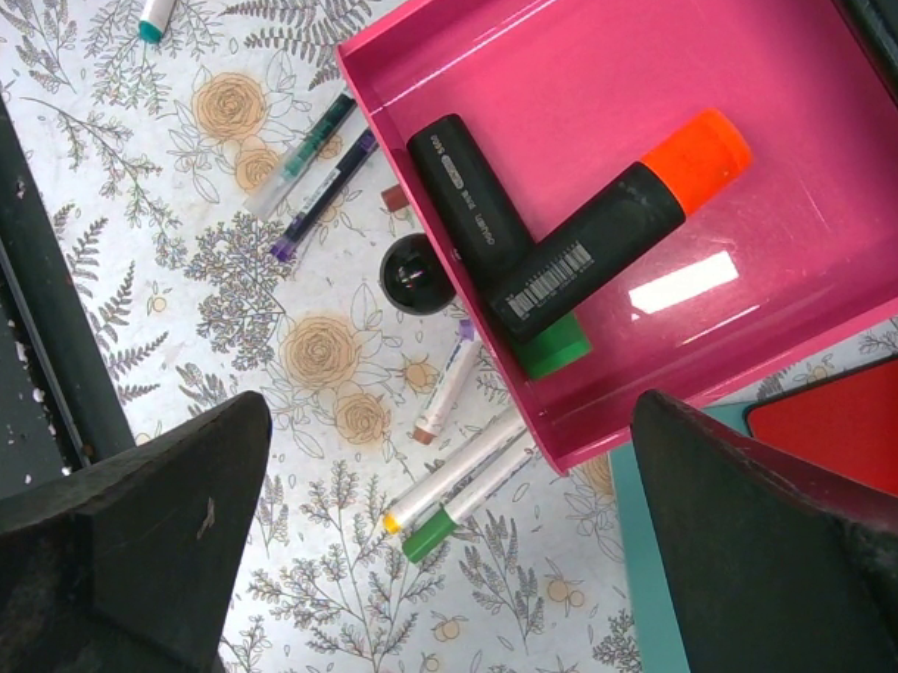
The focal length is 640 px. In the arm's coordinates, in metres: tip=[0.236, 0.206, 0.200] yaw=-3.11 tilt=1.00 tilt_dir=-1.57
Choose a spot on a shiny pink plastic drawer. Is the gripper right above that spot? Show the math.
Shiny pink plastic drawer: pixel (574, 55)
Spot straight below the gripper: (439, 404)
Gap right in the image ≈ 0.050 m
Gap up in the image ≈ 0.131 m
Image right, in the arm's axes = (cos(yaw), sin(yaw)) = (cos(-3.11), sin(-3.11)) = (-1.000, -0.032)
Image up, in the arm's axes = (-sin(yaw), cos(yaw)) = (0.032, -1.000)
Move = gap right × image right + gap up × image up = 0.050 × (-1.000, -0.032) + 0.131 × (0.032, -1.000) = (-0.046, -0.133) m
New position = tip + move = (0.236, 0.206) + (-0.046, -0.133) = (0.190, 0.073) m
Length of the move = √((-0.046)² + (-0.133)²) = 0.141 m
Lined up (within 0.02 m)? 0.141 ≥ 0.02, so no
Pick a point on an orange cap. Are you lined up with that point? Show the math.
Orange cap: pixel (701, 158)
Spot straight below the gripper: (439, 404)
Gap right in the image ≈ 0.089 m
Gap up in the image ≈ 0.083 m
Image right, in the arm's axes = (cos(yaw), sin(yaw)) = (cos(-3.11), sin(-3.11)) = (-1.000, -0.032)
Image up, in the arm's axes = (-sin(yaw), cos(yaw)) = (0.032, -1.000)
Move = gap right × image right + gap up × image up = 0.089 × (-1.000, -0.032) + 0.083 × (0.032, -1.000) = (-0.086, -0.086) m
New position = tip + move = (0.236, 0.206) + (-0.086, -0.086) = (0.150, 0.120) m
Length of the move = √((-0.086)² + (-0.086)²) = 0.122 m
Lined up (within 0.02 m)? 0.122 ≥ 0.02, so no
